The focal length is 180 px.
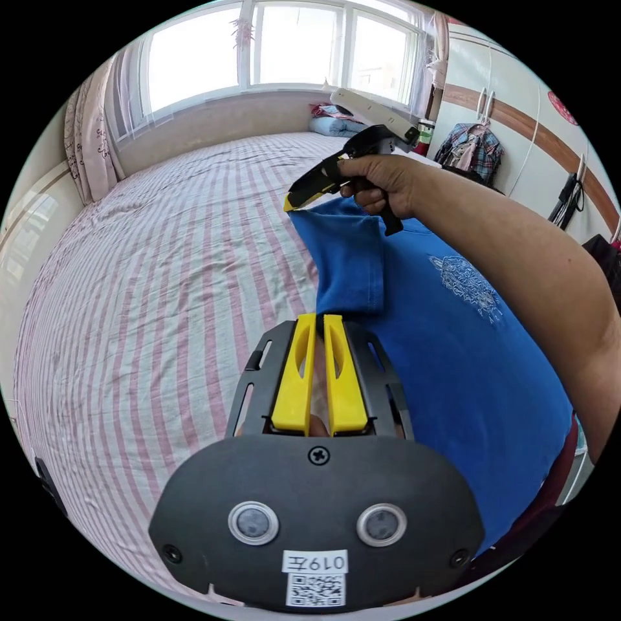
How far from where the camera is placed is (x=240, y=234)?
43.7 centimetres

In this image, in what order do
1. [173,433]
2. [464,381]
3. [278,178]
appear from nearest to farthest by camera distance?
[173,433]
[464,381]
[278,178]

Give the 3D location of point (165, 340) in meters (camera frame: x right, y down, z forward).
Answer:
(-0.273, 0.047, 0.274)

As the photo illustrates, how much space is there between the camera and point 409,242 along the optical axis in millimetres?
416

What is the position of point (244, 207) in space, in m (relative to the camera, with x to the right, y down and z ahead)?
(-0.220, -0.349, 0.507)

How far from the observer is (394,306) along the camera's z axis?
1.038 feet

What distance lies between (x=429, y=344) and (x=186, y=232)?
671 mm

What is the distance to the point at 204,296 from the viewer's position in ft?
1.09

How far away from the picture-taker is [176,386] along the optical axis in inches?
9.27

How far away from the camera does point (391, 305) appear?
1.040ft

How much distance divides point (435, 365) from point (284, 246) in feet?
1.30

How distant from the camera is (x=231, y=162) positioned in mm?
784

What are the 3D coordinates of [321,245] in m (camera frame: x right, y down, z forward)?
(0.020, -0.144, 0.361)

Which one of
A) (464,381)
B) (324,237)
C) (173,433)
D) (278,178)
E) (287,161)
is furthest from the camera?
(287,161)

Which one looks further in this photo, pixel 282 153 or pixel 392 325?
pixel 282 153

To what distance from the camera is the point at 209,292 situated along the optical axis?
0.34 meters

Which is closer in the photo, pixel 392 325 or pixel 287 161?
pixel 392 325

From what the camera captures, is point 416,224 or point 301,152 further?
point 301,152

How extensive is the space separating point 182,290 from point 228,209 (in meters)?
0.33

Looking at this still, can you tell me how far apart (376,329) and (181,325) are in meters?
0.35

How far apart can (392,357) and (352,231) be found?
28.1cm

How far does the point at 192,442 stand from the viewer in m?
0.20

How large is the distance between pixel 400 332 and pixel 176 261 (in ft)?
1.73
